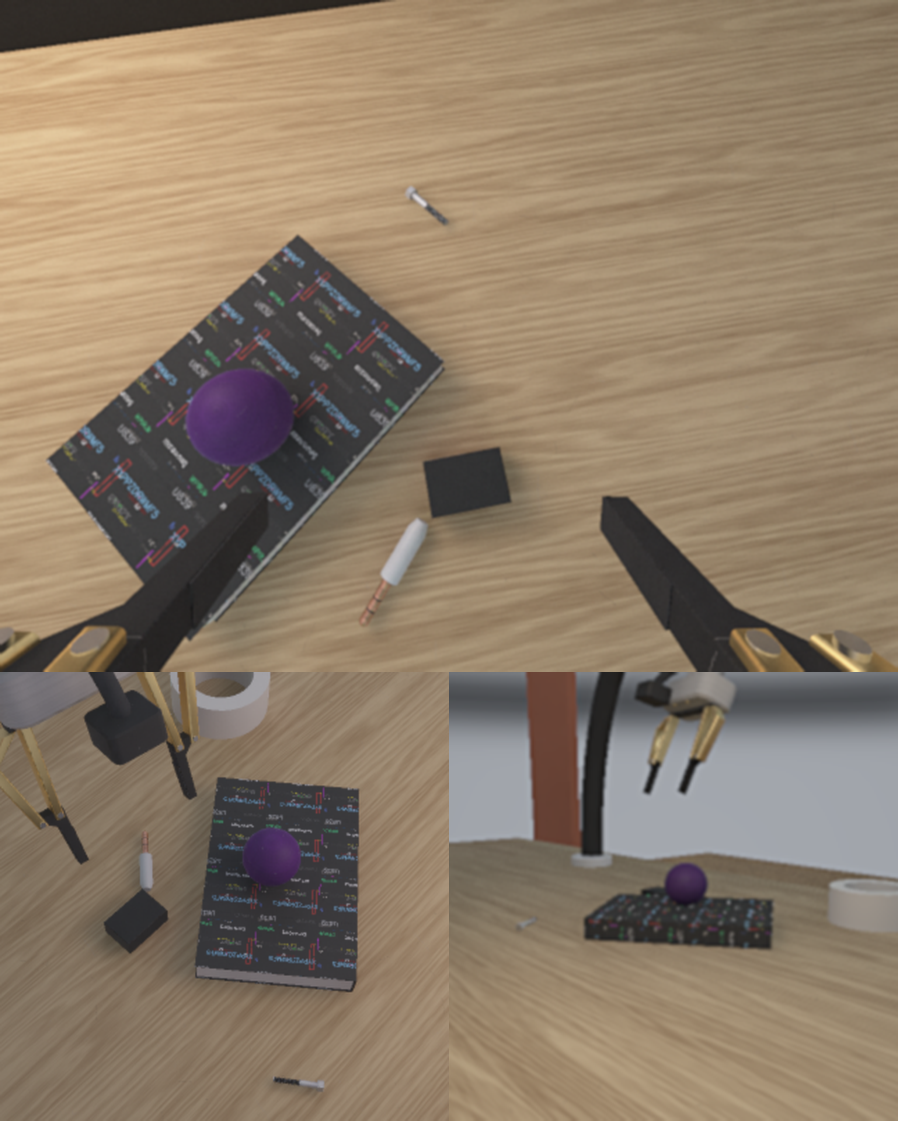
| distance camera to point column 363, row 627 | 0.250 m |
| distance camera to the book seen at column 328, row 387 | 0.267 m |
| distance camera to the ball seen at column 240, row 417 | 0.208 m |
